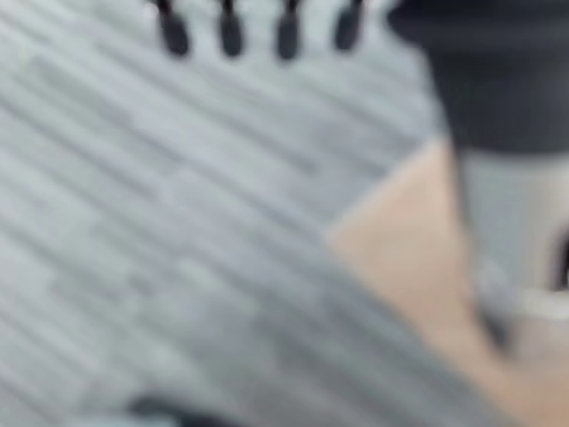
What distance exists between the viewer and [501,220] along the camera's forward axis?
12.9 centimetres

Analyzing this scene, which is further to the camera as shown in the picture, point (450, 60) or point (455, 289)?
point (455, 289)

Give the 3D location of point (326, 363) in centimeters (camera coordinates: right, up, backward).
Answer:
(5.8, -20.7, -54.7)

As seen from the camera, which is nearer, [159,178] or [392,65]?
[159,178]

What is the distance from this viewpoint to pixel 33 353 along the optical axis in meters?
0.504

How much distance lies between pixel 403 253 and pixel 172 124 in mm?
447

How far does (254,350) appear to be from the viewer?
541mm

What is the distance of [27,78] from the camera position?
2.198ft

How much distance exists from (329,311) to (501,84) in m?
0.509

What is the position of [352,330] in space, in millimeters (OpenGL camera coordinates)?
(96, -168, -570)

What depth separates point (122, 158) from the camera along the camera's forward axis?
634 millimetres

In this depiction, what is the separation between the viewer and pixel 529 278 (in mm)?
142

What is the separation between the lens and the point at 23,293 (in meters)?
0.531

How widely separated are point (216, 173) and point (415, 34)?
0.564m

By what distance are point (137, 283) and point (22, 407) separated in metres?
0.197

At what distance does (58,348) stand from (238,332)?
0.236m

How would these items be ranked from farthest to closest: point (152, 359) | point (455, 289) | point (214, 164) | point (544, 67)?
1. point (214, 164)
2. point (152, 359)
3. point (455, 289)
4. point (544, 67)

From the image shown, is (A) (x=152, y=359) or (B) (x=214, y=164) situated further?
(B) (x=214, y=164)

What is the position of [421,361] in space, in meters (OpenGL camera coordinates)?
(0.192, -0.210, -0.567)

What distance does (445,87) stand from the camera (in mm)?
111

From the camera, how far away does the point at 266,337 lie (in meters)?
0.550

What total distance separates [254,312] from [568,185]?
0.488m

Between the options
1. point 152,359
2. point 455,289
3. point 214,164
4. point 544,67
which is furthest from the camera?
point 214,164
